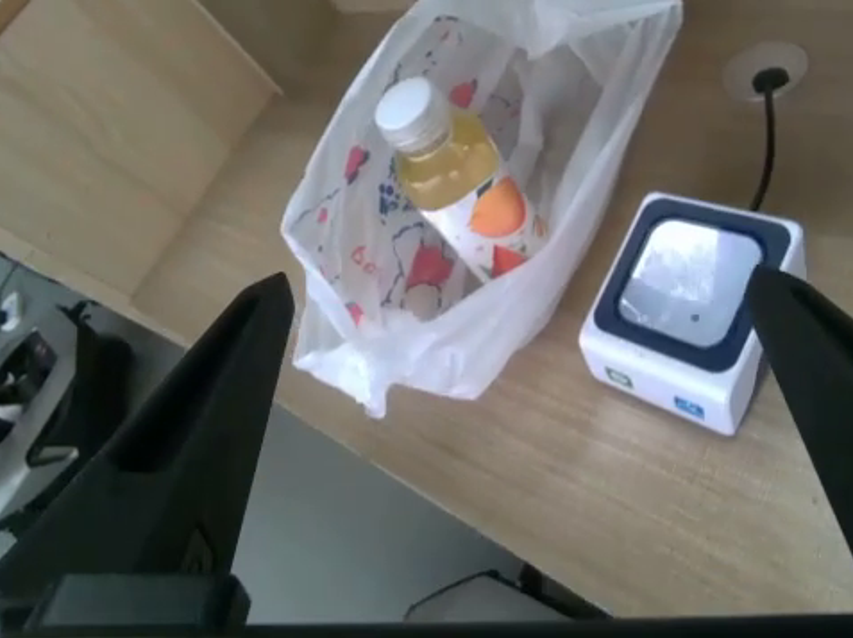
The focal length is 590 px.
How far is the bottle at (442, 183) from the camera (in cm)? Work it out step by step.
Actual size: about 6.1 cm
Edge pixels: (412, 202), (497, 150)
Size in pixels = sqrt((497 - 412)^2 + (202 - 150)^2) = 100 px
Depth = focal length * actual size / size in pixels = 590 * 6.1 / 100 = 36.0 cm
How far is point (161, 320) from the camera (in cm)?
66.2
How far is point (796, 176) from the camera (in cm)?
39.6
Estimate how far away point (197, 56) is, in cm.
67.7
